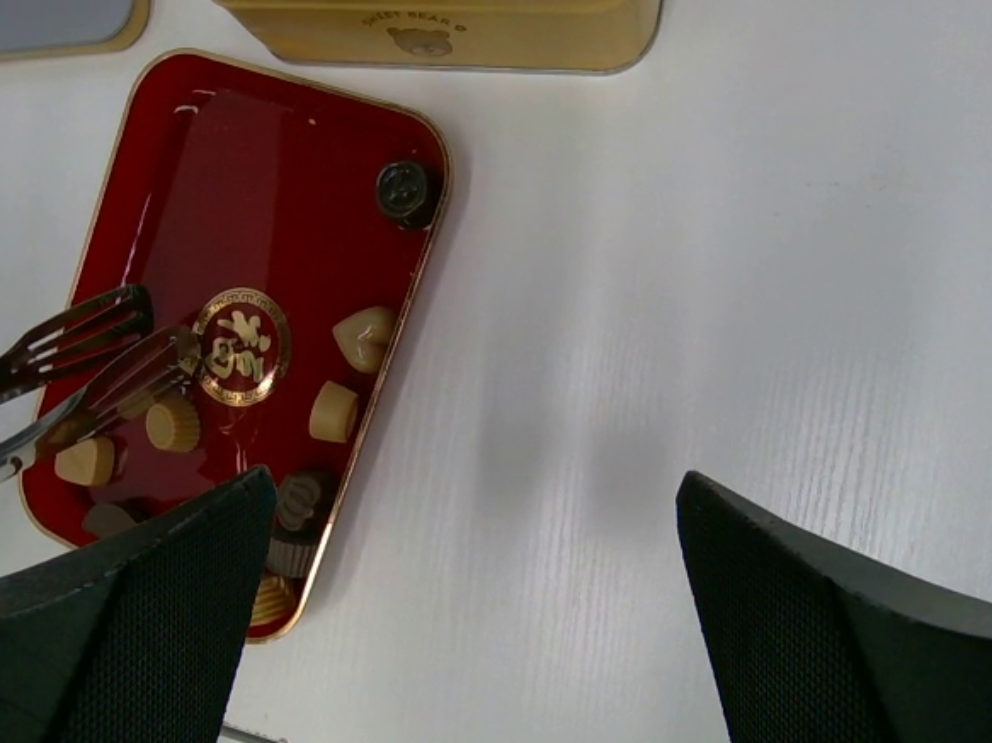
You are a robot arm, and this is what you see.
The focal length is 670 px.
If the gripper is at the image centre, which way, left or right, must it move in the image to reach the red tray at (242, 177)? -> Left.
If an object at the centre and the red tray at (242, 177) were listed from right to left, would the red tray at (242, 177) be listed before or after the centre object? -> After.
